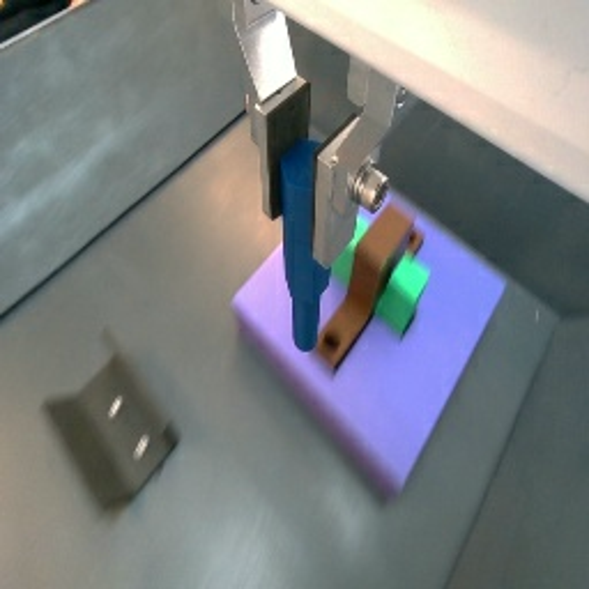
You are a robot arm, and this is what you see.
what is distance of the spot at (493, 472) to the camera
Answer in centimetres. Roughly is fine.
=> around 39 cm
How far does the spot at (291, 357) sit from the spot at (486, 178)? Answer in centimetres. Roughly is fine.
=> around 31 cm
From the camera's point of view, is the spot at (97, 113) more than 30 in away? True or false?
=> false
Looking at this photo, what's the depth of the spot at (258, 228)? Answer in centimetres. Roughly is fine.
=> around 53 cm
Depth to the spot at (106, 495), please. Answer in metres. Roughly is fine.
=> around 0.35 m
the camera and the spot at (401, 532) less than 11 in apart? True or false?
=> false
